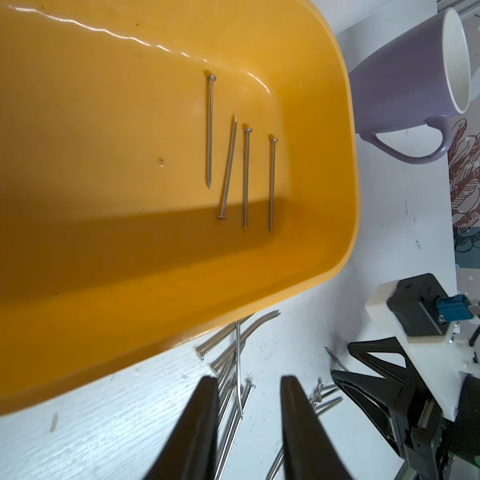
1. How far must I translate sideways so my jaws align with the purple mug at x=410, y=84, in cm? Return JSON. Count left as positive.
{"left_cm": -13.8}
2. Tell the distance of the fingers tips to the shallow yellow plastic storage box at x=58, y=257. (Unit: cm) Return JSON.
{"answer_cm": 11.3}
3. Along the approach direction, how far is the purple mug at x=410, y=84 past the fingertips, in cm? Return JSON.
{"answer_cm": 20.2}
